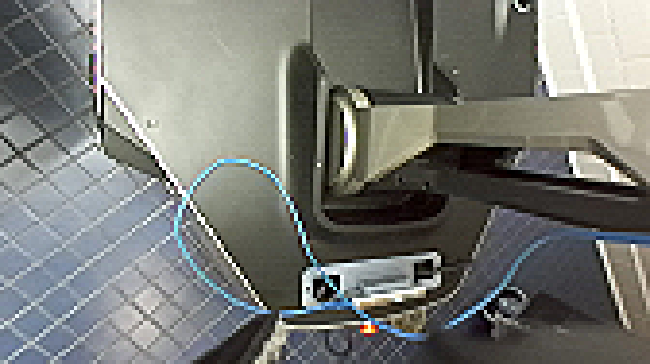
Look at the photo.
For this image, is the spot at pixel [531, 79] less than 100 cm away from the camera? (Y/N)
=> Y.
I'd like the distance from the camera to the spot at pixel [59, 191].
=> Estimated at 61.5 cm.
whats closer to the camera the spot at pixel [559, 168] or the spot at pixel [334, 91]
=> It looks like the spot at pixel [334, 91] is nearer.
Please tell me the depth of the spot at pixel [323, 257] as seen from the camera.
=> Depth: 45.1 cm.
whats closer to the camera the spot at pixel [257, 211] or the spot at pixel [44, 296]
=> Pretty sure it's the spot at pixel [257, 211].
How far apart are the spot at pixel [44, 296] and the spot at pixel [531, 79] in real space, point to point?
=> Best guess: 93.6 cm.
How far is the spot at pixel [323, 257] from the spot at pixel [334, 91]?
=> 20.8 cm or so.
